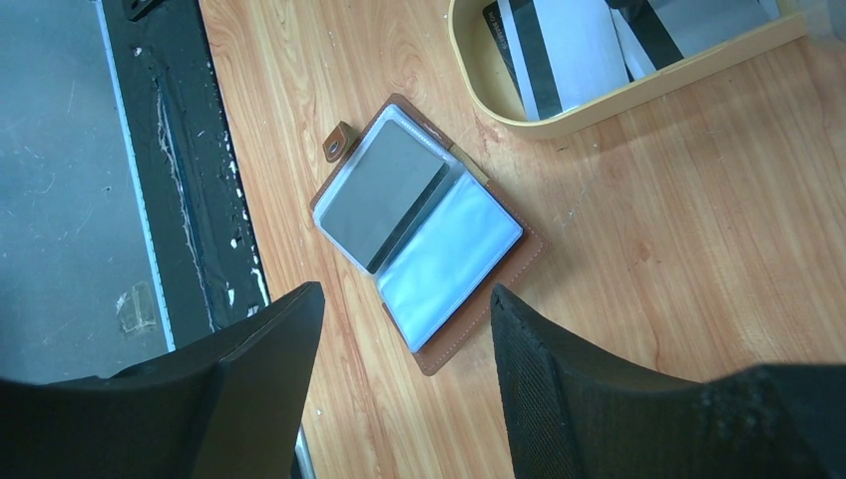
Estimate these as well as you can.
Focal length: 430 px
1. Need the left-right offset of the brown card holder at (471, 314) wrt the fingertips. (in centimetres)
right: 3.4 cm
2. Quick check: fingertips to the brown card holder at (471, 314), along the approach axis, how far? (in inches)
1.4 in
